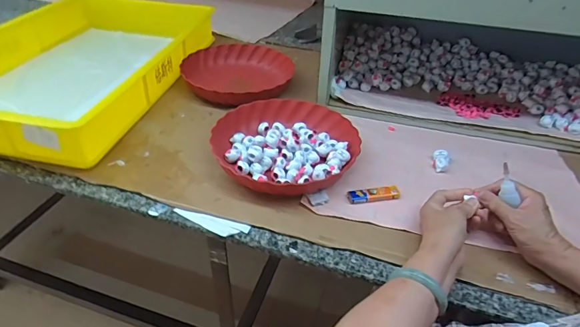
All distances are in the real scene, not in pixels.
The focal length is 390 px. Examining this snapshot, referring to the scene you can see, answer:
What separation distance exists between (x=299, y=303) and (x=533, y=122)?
0.840 meters

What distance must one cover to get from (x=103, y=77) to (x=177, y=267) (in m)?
0.761

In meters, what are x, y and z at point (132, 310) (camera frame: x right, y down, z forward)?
(-0.449, 0.418, 1.106)

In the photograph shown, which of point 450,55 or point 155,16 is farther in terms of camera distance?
point 155,16

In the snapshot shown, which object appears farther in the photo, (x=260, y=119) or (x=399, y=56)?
(x=399, y=56)

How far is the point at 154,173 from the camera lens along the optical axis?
0.634m

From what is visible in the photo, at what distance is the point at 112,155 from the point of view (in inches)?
26.03

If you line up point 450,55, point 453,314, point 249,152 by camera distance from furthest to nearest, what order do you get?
point 450,55 → point 249,152 → point 453,314

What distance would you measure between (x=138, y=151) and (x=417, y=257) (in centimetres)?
48.8

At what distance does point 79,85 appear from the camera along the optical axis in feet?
3.019

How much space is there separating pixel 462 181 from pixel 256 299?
2.566ft

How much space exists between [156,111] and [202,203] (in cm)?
29.1

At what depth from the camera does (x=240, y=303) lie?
1300mm

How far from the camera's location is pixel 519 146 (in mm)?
742

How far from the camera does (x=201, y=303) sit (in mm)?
1353

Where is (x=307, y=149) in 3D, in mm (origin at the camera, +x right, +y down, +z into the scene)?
(31, -25, 672)

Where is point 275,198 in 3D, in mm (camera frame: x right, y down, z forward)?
(-23, 53, 593)

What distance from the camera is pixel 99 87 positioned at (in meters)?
0.939

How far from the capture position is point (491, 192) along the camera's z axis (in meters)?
0.533

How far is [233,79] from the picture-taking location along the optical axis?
3.034 ft

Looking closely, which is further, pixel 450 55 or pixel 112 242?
pixel 112 242

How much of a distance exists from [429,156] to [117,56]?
2.607 ft

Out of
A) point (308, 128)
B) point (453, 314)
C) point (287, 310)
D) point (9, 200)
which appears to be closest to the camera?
point (453, 314)
